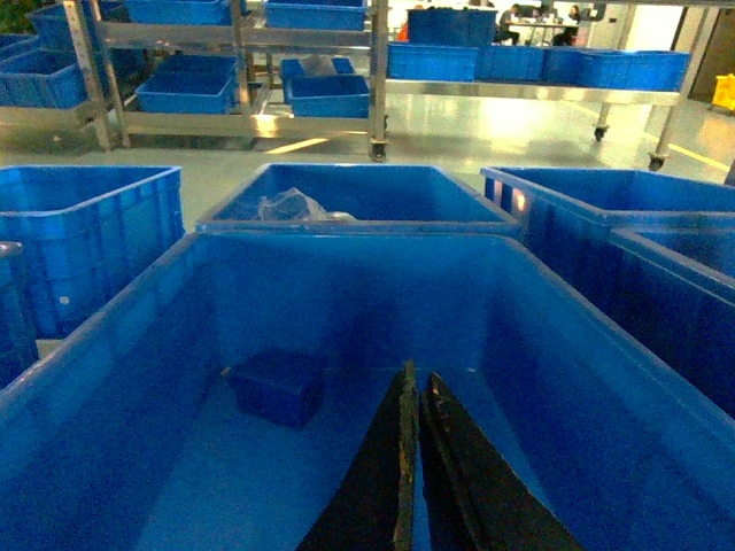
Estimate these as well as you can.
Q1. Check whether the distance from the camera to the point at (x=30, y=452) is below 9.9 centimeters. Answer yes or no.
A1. No

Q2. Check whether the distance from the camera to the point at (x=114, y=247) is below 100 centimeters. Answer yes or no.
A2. Yes

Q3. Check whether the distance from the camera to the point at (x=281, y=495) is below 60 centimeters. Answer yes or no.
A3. Yes

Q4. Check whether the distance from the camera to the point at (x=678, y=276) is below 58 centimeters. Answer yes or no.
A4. Yes

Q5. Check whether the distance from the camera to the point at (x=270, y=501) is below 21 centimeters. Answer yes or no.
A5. No

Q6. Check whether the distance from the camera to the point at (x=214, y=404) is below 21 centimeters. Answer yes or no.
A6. No

